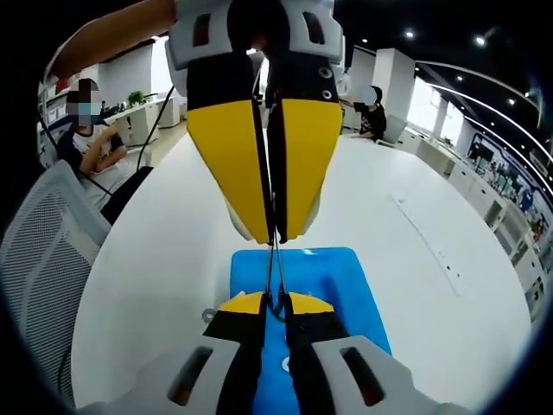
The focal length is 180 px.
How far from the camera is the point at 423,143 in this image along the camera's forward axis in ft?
6.67

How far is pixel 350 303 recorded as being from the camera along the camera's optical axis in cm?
15.5

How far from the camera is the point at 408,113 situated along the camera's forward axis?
123.02 inches

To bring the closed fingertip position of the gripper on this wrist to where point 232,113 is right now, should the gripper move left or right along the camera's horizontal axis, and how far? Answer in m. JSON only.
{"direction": "left", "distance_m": 0.018}

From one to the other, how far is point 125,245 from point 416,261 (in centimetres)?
45.3

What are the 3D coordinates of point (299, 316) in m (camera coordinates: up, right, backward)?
(-0.051, 0.010, -0.078)

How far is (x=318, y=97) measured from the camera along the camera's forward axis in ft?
0.17

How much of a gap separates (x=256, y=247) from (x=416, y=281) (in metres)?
0.24

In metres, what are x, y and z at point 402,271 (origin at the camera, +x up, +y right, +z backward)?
(-0.089, 0.184, -0.216)

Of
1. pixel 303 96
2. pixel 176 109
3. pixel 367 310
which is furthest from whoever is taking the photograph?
pixel 176 109

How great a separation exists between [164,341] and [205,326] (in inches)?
1.94

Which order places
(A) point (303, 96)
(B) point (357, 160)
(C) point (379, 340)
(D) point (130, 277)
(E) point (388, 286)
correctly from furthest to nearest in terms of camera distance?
1. (B) point (357, 160)
2. (E) point (388, 286)
3. (D) point (130, 277)
4. (C) point (379, 340)
5. (A) point (303, 96)

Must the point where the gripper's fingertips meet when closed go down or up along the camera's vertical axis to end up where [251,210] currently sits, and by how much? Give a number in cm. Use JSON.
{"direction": "up", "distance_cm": 6.2}

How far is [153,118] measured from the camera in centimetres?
245.5

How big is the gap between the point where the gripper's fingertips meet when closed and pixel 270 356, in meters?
0.07

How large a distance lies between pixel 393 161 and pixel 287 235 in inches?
29.23

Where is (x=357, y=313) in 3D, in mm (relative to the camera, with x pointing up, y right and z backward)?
(-96, 74, -142)

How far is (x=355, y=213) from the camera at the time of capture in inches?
12.28

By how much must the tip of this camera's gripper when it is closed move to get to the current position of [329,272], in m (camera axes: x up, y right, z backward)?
(-0.007, 0.054, -0.067)

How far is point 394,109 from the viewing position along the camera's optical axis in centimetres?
306.0

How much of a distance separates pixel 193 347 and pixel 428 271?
12.89 inches

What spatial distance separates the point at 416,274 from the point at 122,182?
1060 millimetres

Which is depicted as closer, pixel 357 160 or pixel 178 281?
pixel 178 281

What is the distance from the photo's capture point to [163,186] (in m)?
0.32

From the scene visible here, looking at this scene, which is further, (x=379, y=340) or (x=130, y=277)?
(x=130, y=277)

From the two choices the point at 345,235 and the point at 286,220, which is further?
the point at 345,235

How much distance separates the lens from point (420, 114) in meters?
3.26
